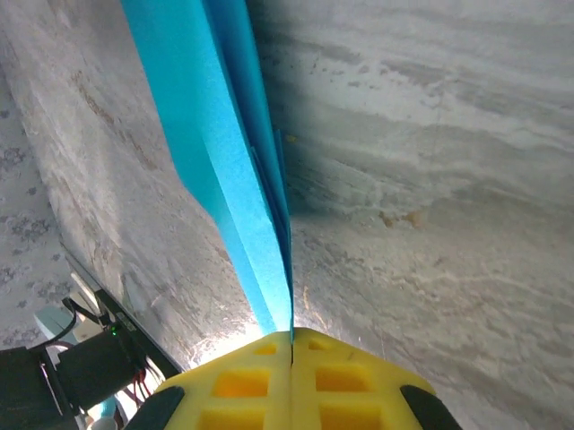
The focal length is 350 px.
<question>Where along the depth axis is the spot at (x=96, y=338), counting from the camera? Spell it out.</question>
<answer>Three hundred forty-eight millimetres.</answer>
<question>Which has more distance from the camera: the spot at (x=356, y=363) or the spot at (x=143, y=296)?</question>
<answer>The spot at (x=143, y=296).</answer>
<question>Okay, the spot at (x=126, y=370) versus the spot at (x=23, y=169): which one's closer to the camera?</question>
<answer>The spot at (x=126, y=370).</answer>
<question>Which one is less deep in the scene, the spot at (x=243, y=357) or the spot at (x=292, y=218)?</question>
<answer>The spot at (x=243, y=357).</answer>
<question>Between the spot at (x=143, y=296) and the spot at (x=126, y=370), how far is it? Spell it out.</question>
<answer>One hundred three millimetres.</answer>
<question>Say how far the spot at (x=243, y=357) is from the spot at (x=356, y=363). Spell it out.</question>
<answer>Twenty-four millimetres.</answer>
